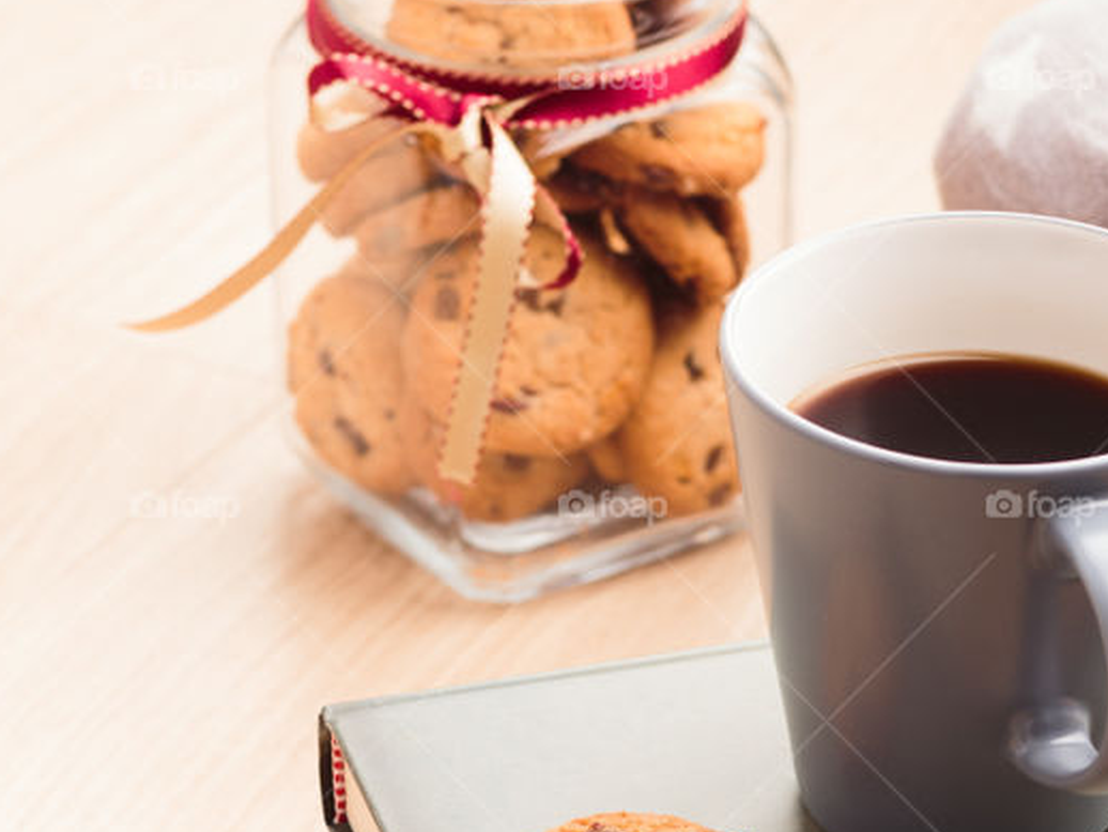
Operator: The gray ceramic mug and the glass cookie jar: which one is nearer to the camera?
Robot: The gray ceramic mug.
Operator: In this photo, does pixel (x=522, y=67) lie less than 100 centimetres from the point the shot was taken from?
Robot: Yes.
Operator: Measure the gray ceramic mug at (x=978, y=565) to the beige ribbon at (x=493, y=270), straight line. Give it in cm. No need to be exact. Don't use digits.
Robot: Twenty-three centimetres.
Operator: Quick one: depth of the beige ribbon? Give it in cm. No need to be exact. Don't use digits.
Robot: Eighty-four centimetres.
